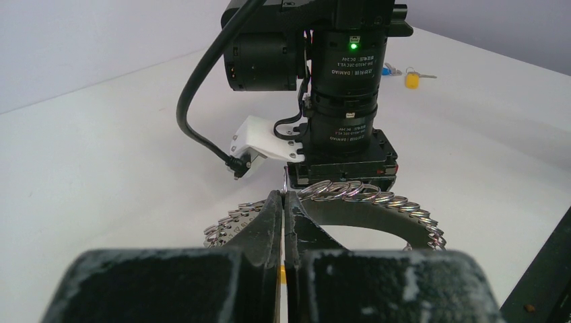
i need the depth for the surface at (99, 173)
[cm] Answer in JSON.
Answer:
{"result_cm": 40.2}
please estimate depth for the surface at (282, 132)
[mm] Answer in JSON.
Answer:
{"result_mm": 277}
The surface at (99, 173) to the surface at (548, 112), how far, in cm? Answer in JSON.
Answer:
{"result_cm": 71.0}
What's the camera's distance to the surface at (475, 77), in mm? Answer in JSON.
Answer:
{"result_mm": 567}
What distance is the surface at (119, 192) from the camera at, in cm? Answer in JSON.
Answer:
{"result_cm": 37.7}
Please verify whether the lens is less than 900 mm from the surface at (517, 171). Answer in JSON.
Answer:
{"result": true}
